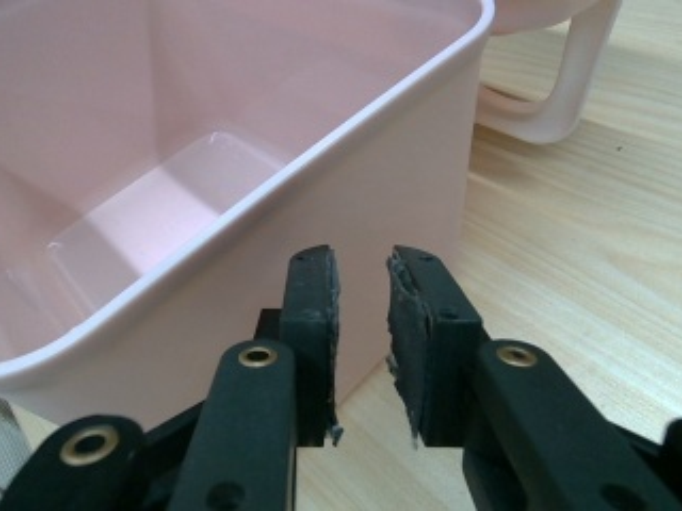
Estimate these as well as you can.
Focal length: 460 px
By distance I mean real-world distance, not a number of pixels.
1. How far is it from pixel 410,50 over to pixel 619,24?
0.250 metres
2. How far is it from pixel 128,333 over to pixel 599,339?
0.188 metres
3. How far is it from pixel 331,450 over to pixel 570,307?
0.119 metres
4. Where along the depth axis is pixel 570,356, counting from the camera?
0.192 metres
5. Please verify whether the lens is less than 0.24 metres from pixel 331,450. Reply YES or NO.
YES
6. How far into the scene is pixel 128,333, counting from the camera?
0.070 metres
